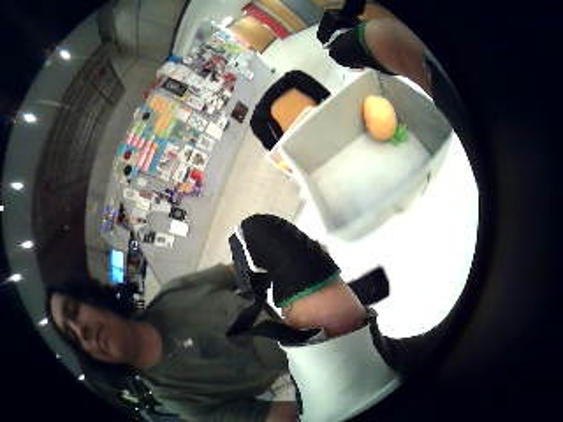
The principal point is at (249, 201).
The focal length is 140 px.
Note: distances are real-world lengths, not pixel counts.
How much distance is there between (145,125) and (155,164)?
649 millimetres

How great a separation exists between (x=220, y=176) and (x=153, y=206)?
1.359 meters

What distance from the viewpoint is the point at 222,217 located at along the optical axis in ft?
8.372

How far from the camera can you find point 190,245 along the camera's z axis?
8.166ft

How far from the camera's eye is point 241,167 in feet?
8.291

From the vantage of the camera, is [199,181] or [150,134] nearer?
[150,134]

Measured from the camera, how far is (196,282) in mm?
389

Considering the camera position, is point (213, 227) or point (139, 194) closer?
point (139, 194)

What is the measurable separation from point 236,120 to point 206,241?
8.679 ft

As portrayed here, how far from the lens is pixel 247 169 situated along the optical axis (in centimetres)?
239.8

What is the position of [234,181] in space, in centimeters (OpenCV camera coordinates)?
(-28.3, -37.9, 256.3)

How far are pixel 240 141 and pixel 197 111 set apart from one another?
1.067m

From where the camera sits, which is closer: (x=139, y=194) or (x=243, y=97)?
(x=139, y=194)

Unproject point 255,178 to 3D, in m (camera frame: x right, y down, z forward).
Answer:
(0.099, -0.378, 2.173)

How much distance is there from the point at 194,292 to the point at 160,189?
6.942 ft

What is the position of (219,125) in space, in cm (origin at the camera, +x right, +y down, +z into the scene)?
(-59.7, -148.2, 239.7)

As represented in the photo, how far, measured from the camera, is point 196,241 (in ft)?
8.380

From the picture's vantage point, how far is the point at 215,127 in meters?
2.360

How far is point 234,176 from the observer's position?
2.631 meters

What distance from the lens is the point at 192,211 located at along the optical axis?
7.894ft

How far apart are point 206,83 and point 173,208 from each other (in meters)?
2.447
